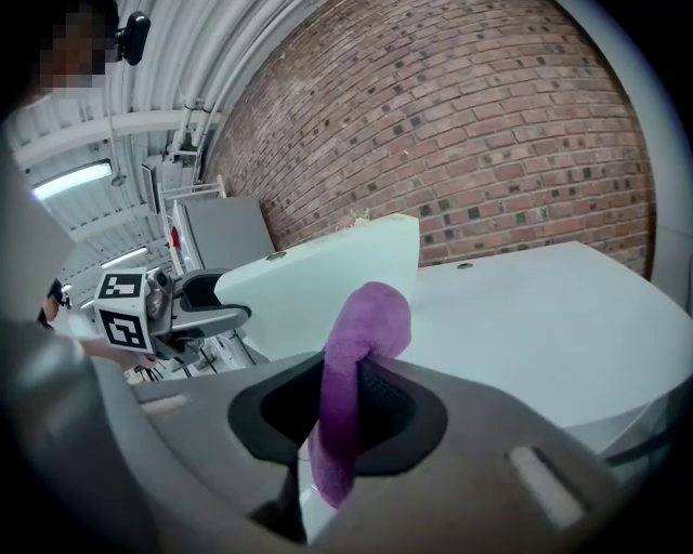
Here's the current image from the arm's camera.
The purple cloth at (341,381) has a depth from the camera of 84 mm.
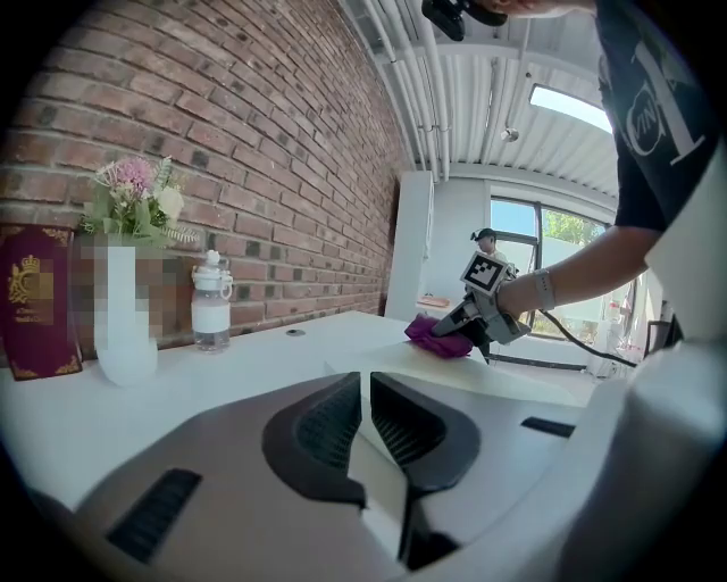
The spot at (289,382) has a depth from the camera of 260 mm.
